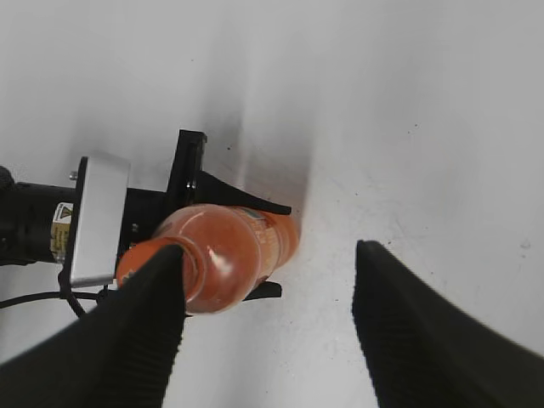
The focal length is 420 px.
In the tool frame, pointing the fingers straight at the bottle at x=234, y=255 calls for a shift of 0.6 in left and 1.3 in down.
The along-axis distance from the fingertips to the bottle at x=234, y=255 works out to 2.4 in.
